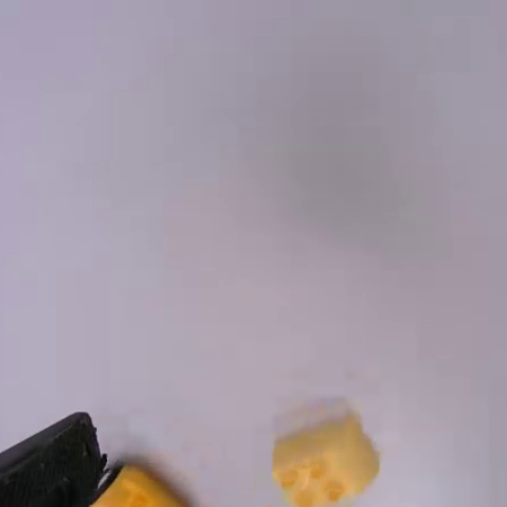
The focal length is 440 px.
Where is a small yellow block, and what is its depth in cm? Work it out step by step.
Pixel: (327, 462)
Opposite edges: (277, 483), (372, 445)
Size in pixels = √((372 − 277)² + (483 − 445)²) = 102 px
Physical size ≈ 5.1 cm
Distance from the camera = focal length × physical size ÷ size in pixels = 440 × 5.1 ÷ 102 = 22.0 cm
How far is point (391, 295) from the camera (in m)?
0.203
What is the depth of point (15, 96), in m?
0.189
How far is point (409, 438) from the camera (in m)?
0.227
